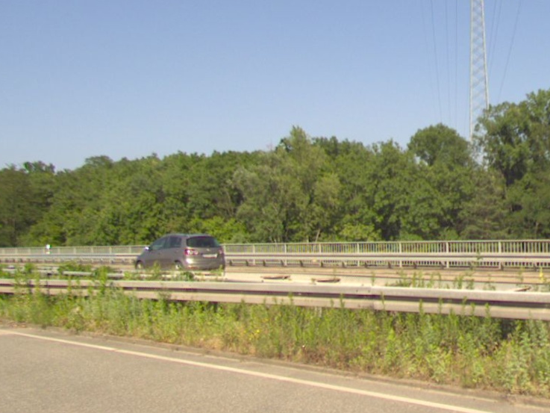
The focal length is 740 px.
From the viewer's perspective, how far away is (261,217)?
73.6m

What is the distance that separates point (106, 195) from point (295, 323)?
76177 mm

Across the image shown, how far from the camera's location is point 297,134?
2767 inches

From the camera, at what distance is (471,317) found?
26.7 feet

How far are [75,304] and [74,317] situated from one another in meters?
1.04

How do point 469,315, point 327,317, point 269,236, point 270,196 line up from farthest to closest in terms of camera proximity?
point 270,196 > point 269,236 > point 327,317 > point 469,315

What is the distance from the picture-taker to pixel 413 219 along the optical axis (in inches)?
2568

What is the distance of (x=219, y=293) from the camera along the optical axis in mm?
11843

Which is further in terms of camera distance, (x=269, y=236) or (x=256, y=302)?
(x=269, y=236)

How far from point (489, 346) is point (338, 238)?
63050mm

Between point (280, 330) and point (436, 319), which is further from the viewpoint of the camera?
point (280, 330)

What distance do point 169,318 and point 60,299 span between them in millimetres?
3317

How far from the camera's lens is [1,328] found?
53.7 feet

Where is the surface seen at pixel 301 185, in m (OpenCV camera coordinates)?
(2.60, -1.88, 69.62)

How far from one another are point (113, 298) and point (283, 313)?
436cm

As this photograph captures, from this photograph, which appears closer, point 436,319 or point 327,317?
point 436,319

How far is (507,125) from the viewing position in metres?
74.5

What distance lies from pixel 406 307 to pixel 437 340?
2.53 ft

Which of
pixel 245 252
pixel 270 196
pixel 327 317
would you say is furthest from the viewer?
pixel 270 196

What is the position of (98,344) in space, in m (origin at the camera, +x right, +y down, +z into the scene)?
(-2.81, 2.20, 12.88)

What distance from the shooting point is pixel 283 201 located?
7095 cm

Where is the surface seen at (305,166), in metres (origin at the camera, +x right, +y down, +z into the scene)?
(2.97, -3.50, 68.94)

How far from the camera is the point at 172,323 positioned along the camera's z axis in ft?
37.2
